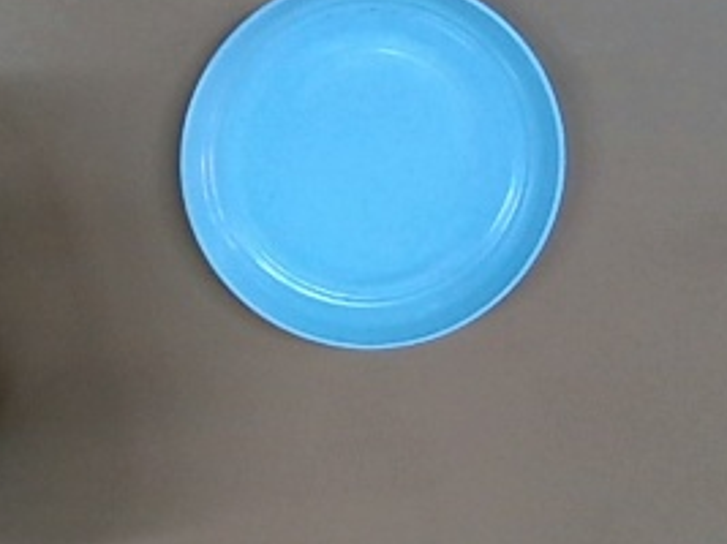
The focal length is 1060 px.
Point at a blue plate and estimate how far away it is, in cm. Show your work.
Position in the image: (374, 131)
Edge pixels: (181, 160), (564, 160)
Span in the image = 564 - 181 = 383 px
Real span: about 20.0 cm
Depth = focal length * real span / span in the image = 1060 * 20.0 / 383 = 55.4 cm
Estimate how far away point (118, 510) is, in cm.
61.9
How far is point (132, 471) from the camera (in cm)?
61.3
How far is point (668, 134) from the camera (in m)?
0.565
